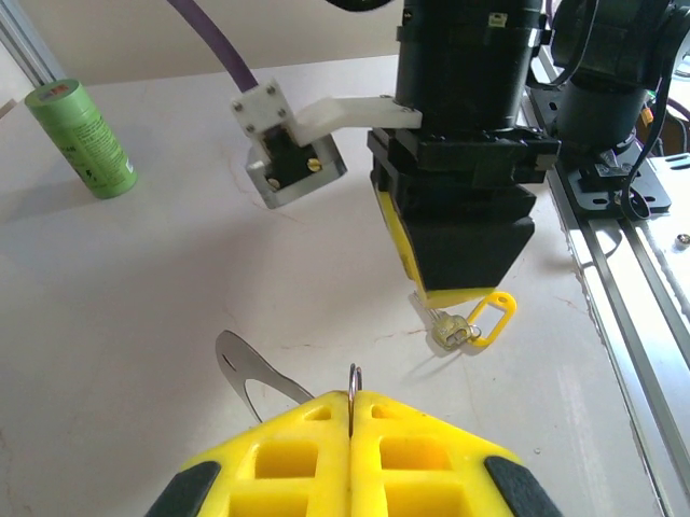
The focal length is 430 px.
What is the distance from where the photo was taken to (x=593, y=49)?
30.3 cm

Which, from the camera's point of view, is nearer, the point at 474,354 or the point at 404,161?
the point at 404,161

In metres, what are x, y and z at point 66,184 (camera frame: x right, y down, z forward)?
(-0.313, -0.082, 0.470)

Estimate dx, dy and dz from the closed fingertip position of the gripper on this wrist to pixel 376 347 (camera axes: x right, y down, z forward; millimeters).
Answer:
(19, 26, 194)

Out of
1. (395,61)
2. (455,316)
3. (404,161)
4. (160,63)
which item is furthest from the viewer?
(160,63)

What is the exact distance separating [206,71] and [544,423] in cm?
70.1

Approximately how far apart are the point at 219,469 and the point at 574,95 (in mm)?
394

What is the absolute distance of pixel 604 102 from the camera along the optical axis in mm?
336

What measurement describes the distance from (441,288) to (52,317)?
322mm

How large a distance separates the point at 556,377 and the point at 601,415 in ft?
0.097

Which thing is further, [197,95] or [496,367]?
[197,95]

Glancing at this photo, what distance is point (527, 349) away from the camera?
0.891ft

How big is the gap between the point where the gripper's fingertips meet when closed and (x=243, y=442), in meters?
0.029

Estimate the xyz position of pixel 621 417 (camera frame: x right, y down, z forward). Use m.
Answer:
(0.156, 0.090, 0.237)

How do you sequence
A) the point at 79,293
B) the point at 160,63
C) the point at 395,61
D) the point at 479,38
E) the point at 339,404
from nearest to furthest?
the point at 339,404 → the point at 479,38 → the point at 79,293 → the point at 395,61 → the point at 160,63

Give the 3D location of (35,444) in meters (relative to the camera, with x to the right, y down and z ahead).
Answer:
(-0.203, 0.122, 0.274)

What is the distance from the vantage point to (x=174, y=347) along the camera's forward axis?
1.012ft

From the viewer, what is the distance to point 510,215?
187 millimetres

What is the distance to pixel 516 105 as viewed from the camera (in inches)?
6.89

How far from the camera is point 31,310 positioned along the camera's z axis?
352 mm

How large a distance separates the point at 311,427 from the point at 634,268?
0.311 metres

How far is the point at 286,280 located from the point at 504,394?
0.579 feet

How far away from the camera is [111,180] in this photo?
42.9 cm

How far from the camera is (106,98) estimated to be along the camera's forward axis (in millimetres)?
604

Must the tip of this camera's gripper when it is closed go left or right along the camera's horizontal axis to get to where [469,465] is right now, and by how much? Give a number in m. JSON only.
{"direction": "right", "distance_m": 0.017}

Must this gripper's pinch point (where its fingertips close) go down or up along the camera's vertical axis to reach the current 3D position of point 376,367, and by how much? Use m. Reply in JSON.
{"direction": "down", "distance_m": 0.037}

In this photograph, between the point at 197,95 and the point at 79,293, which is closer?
the point at 79,293
